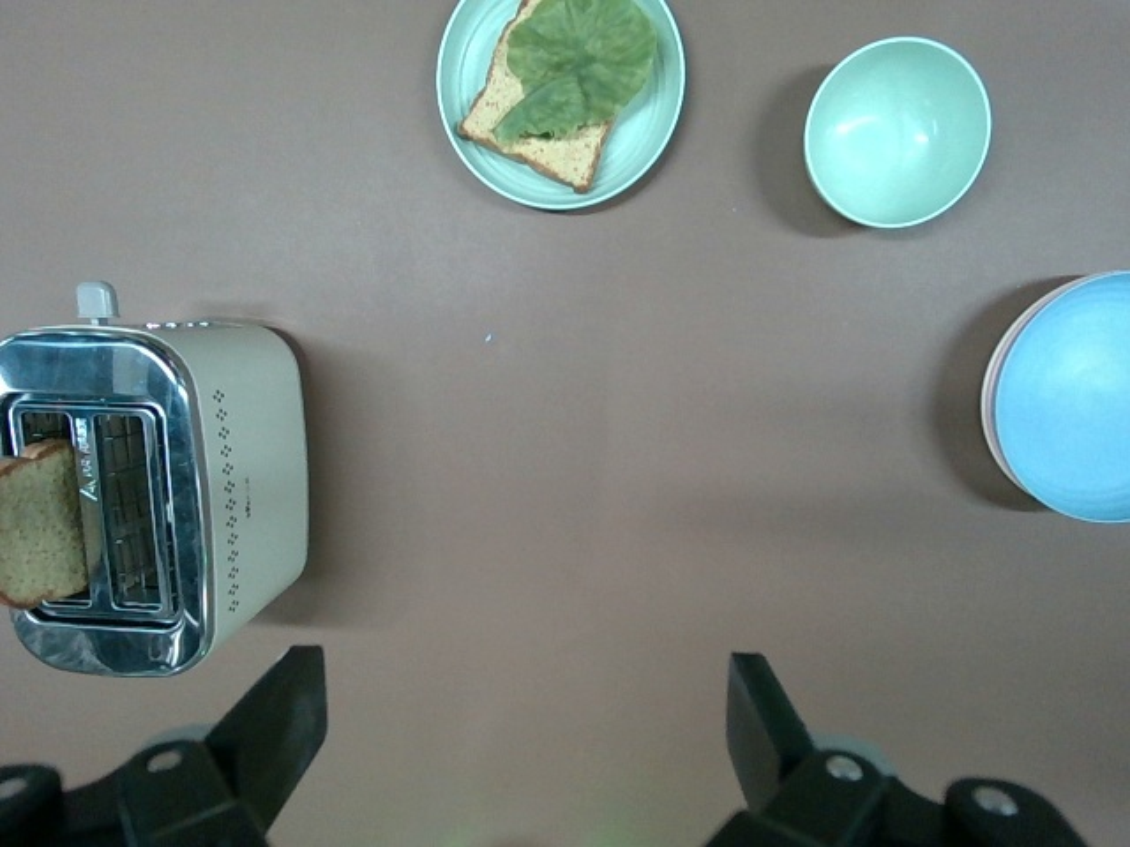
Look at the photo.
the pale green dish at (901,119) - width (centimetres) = 13.4
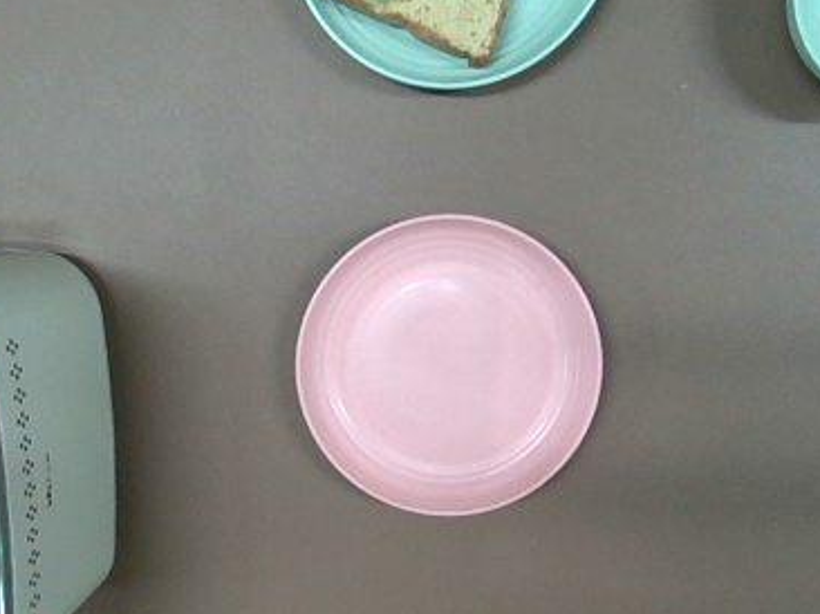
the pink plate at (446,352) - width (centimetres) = 20.0
